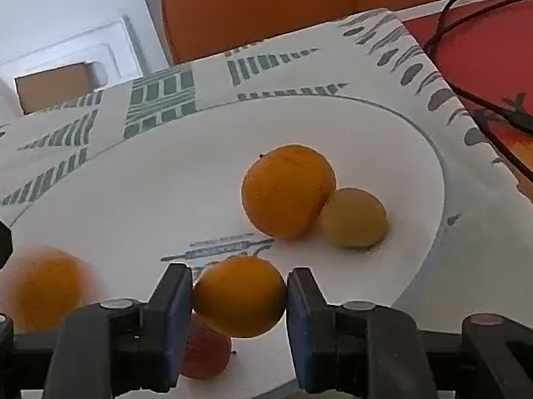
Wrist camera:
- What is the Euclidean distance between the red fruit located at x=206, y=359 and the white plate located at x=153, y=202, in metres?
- About 0.123 m
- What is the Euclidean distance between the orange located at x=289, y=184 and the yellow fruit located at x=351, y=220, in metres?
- About 0.030 m
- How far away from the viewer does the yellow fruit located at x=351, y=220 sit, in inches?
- About 8.9 in
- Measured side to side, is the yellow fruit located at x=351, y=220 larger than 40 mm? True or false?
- False
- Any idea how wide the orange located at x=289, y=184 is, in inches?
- About 1.4 in
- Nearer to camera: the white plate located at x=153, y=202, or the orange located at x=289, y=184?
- The orange
